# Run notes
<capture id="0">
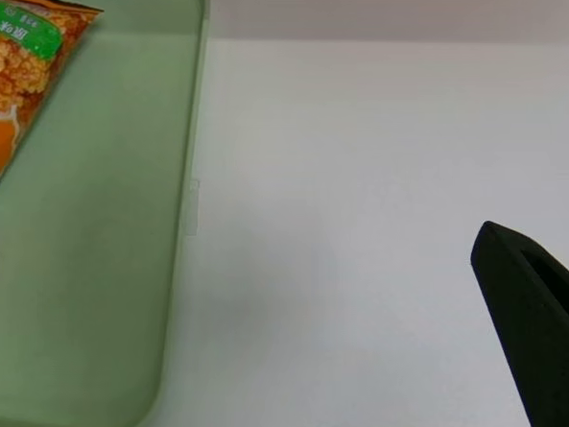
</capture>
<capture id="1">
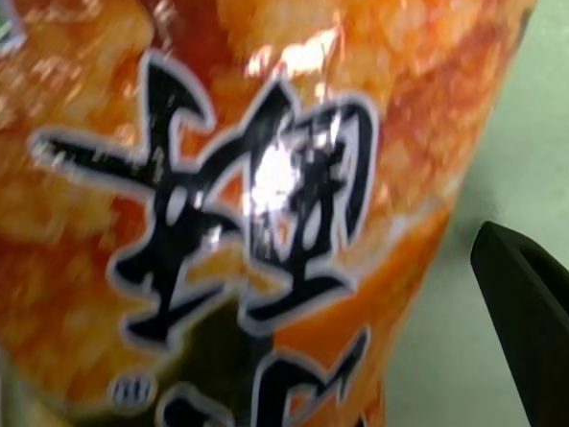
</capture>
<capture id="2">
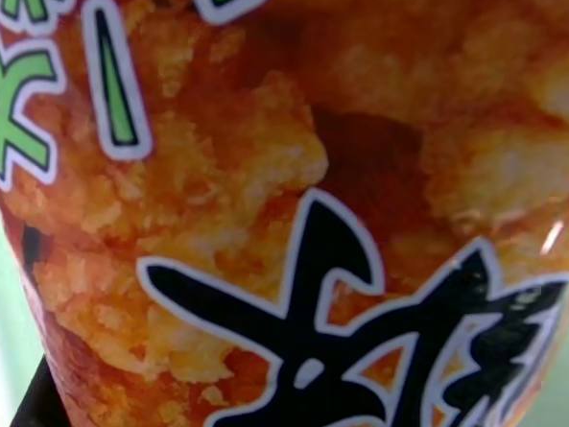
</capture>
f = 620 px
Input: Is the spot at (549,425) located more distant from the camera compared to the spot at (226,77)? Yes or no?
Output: yes
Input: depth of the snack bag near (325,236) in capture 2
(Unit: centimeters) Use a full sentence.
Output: From the lens, the snack bag near (325,236) in capture 2 is about 5.2 cm away.
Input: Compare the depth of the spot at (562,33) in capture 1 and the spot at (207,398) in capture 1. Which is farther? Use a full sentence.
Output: Of the spot at (562,33) in capture 1 and the spot at (207,398) in capture 1, the more distant from the viewpoint is the spot at (562,33) in capture 1.
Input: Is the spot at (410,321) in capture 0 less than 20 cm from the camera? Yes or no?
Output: no
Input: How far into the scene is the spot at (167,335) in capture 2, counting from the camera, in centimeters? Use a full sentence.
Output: In camera coordinates, the spot at (167,335) in capture 2 has a depth of 5.5 cm.
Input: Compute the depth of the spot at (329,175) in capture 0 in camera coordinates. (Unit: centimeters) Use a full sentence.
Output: The depth of the spot at (329,175) in capture 0 is 33.1 cm.
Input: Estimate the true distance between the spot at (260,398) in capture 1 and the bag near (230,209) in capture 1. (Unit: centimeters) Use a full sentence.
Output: The distance of the spot at (260,398) in capture 1 from the bag near (230,209) in capture 1 is about 2.5 cm.
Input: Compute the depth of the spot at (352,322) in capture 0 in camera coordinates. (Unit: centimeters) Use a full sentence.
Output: Looking through the camera, the spot at (352,322) in capture 0 is about 30.6 cm away.
